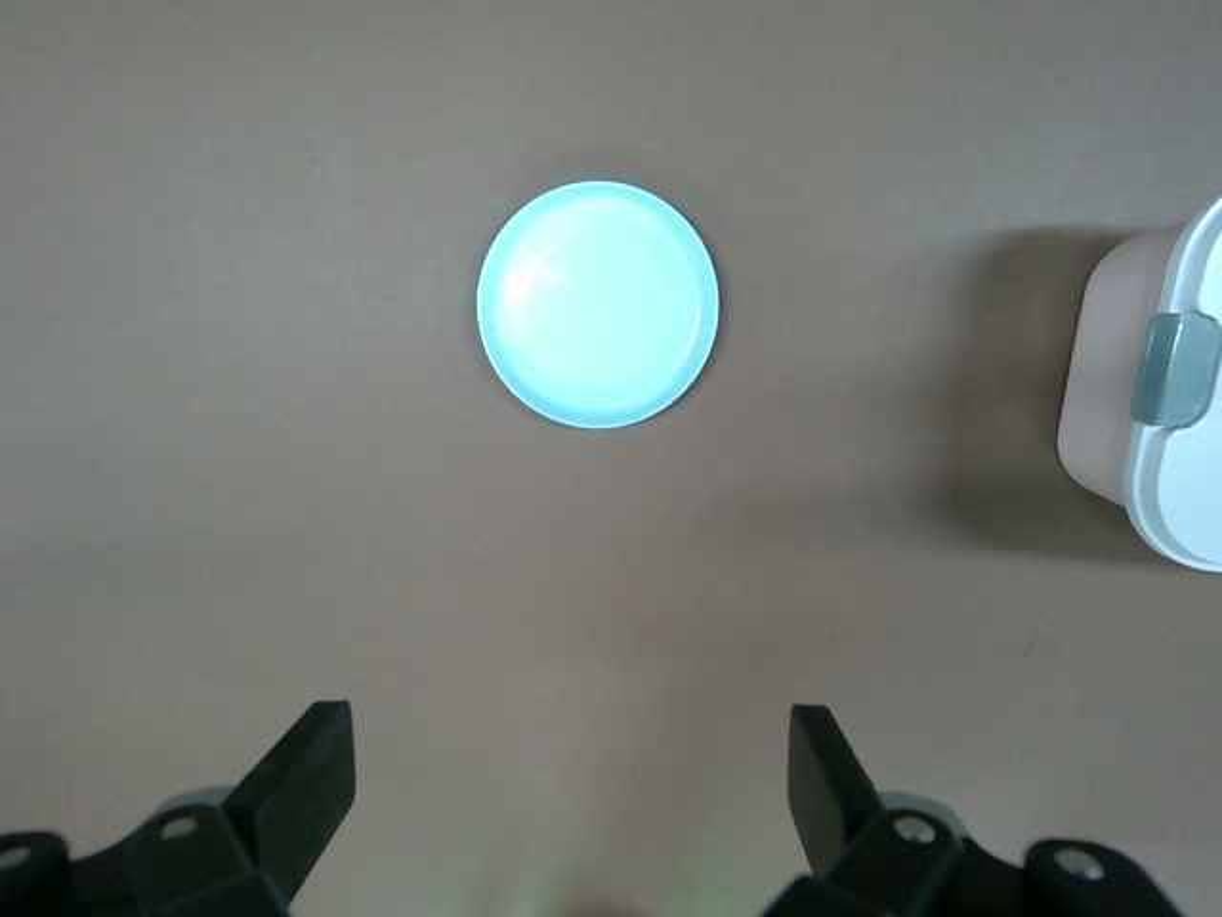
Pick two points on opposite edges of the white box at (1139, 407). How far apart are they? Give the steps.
Actual size ≈ 19.7 cm
Endpoints: (1139, 237), (1139, 532)
Size in the image = 532 - 237 = 295 px
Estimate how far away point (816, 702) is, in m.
0.64
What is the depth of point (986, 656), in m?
0.62
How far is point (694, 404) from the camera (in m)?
0.59
